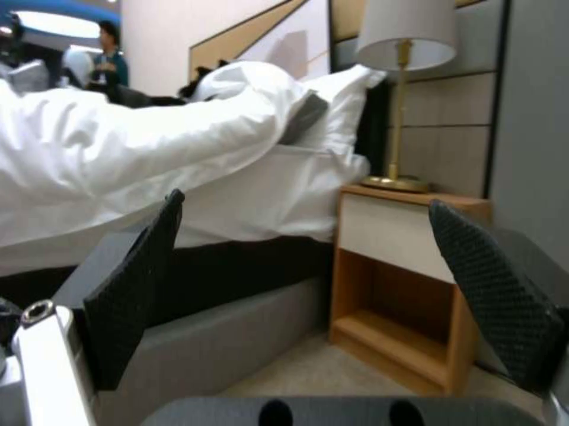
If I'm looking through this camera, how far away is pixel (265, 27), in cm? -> 150.1 cm
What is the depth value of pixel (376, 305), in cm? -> 112.7 cm
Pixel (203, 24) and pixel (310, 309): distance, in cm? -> 165.0 cm
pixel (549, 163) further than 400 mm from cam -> yes
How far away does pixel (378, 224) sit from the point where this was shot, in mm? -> 853 mm
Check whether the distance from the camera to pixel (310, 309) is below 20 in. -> no
